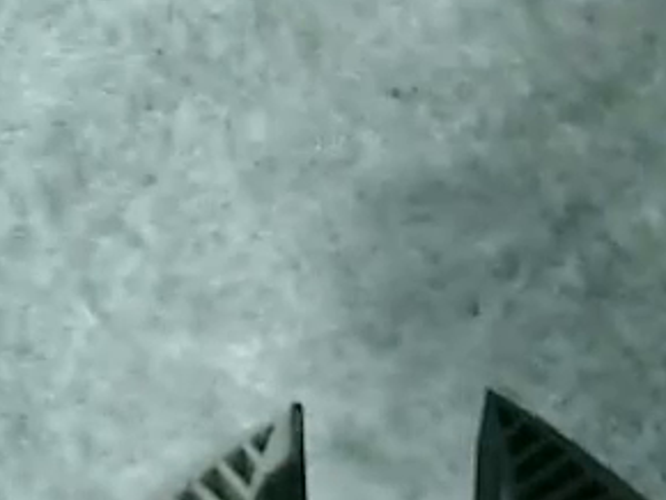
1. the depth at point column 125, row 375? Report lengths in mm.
About 158 mm
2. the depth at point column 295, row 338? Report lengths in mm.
About 149 mm
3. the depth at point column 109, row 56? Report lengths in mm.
About 158 mm
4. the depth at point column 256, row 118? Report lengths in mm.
About 150 mm
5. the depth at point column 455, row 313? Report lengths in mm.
About 141 mm
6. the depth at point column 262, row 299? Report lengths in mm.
About 150 mm
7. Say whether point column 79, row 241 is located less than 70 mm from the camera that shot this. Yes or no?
No
